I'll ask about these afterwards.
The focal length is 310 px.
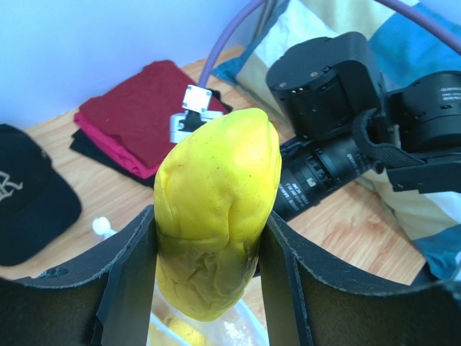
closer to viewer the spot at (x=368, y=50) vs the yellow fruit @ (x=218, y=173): the yellow fruit @ (x=218, y=173)
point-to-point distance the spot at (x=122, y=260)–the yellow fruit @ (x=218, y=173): 44 mm
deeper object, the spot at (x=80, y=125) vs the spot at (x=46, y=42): the spot at (x=80, y=125)
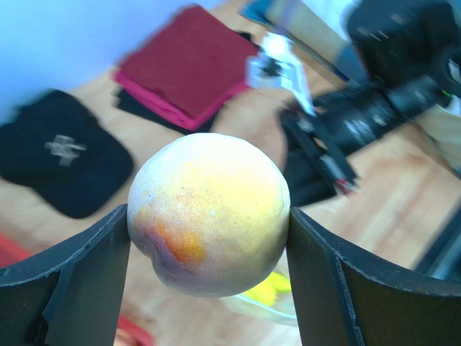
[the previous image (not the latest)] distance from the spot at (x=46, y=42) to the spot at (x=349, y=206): 652 mm
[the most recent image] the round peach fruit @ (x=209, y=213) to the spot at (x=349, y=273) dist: 52 mm
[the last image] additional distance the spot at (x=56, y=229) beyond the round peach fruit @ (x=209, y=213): 391 mm
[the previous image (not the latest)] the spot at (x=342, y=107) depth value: 220 mm
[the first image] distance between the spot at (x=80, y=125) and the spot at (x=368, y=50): 552 mm
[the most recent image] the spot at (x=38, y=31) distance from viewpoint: 476 mm
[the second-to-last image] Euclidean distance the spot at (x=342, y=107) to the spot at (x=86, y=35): 501 mm
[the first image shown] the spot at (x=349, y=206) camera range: 680 mm
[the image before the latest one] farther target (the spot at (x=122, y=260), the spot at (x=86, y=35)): the spot at (x=86, y=35)
